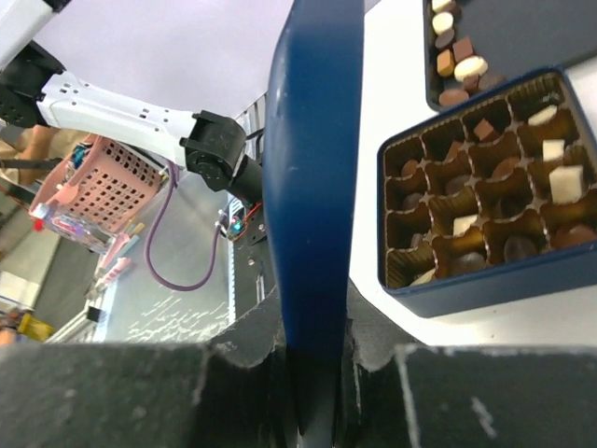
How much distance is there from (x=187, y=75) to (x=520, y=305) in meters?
0.75

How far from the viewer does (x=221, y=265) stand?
24.57 inches

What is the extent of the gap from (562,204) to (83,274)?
3917mm

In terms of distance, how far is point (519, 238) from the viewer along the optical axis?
31.2 centimetres

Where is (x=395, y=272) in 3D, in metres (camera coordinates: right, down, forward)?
(0.086, 0.042, 0.352)

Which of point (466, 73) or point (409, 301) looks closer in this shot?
point (409, 301)

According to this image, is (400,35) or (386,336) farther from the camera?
(400,35)

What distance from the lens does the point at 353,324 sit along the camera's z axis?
0.09 m

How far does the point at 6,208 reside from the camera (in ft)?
15.54

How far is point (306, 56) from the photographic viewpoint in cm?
6.0

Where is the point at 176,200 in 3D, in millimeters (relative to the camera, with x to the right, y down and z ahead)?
(-260, -51, 882)

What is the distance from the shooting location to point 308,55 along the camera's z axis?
60mm

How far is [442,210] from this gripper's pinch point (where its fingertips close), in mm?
251

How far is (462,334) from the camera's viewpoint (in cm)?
32.7

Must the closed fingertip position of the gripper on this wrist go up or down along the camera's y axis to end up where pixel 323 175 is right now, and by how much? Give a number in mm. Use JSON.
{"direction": "up", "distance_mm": 24}

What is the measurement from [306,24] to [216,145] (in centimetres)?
50.0

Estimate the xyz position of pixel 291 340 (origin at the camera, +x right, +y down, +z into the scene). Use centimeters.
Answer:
(-0.1, 2.2, 7.8)

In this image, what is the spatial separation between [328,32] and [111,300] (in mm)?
882

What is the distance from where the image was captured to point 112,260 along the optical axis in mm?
906

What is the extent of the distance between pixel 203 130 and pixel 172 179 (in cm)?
40.8

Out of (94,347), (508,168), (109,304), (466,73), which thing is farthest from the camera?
(109,304)

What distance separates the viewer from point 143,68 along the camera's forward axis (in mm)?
807

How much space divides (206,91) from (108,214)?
381 millimetres

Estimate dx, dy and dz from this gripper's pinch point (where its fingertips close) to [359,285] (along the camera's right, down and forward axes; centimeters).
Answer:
(5.9, 4.8, 28.0)

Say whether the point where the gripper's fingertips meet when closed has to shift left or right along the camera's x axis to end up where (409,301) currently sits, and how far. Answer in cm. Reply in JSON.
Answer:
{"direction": "right", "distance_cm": 8.6}

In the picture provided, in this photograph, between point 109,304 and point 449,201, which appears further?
point 109,304

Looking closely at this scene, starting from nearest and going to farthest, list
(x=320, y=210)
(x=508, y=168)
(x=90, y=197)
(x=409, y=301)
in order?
(x=320, y=210) < (x=409, y=301) < (x=508, y=168) < (x=90, y=197)
